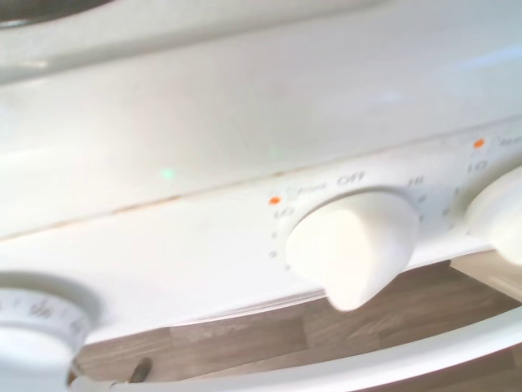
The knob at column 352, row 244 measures 1.9 in across.
